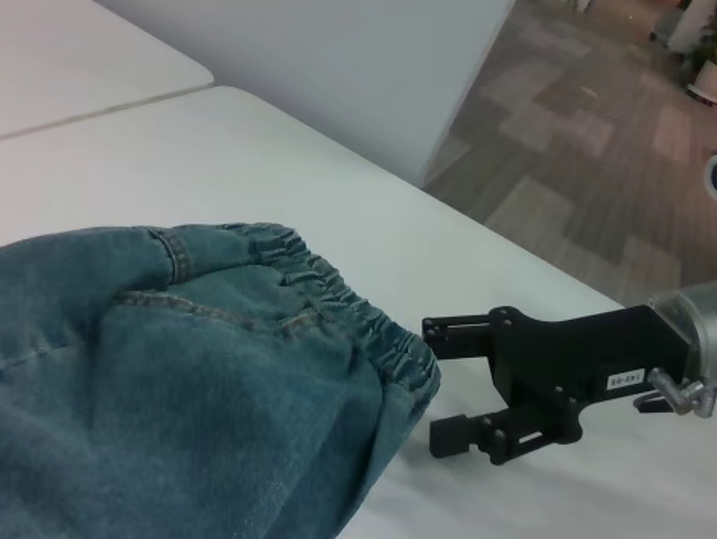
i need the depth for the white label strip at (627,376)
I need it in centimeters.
43.9 centimeters
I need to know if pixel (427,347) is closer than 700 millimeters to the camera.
yes
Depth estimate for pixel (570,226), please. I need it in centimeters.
286.2 centimeters
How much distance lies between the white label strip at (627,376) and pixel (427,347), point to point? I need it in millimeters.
96 millimeters
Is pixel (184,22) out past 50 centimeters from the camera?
yes
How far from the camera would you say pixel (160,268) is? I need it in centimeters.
42.4 centimeters
